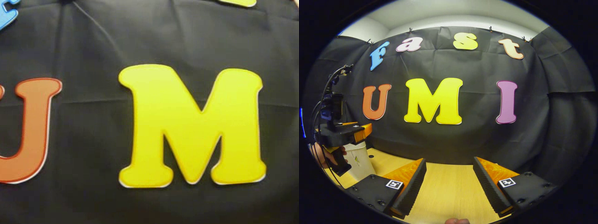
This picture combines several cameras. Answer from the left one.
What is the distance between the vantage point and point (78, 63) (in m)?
0.487

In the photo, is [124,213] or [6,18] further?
[6,18]

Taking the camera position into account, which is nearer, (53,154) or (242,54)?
(53,154)

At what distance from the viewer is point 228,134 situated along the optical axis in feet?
1.447

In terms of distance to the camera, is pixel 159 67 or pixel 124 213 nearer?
pixel 124 213

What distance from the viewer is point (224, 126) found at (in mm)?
445

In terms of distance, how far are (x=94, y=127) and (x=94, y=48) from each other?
22.1 centimetres

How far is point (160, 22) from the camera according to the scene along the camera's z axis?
0.521 metres

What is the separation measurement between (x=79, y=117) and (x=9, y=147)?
19.0 cm

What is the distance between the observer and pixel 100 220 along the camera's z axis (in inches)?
15.66

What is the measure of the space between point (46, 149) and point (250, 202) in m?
0.470

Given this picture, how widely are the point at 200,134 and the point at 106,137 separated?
195 mm

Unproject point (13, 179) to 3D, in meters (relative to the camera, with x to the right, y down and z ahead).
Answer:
(-0.304, 0.169, 0.402)

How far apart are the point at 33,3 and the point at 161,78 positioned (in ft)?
1.623

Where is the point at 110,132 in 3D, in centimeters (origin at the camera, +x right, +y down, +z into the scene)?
(-8.0, 4.8, 44.2)

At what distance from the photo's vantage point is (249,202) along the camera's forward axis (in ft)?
1.335

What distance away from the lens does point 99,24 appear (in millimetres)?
519

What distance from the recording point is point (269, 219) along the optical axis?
1.332 feet

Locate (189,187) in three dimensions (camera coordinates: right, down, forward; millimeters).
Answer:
(86, 169, 416)

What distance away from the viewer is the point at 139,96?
0.460m

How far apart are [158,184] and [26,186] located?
0.960ft
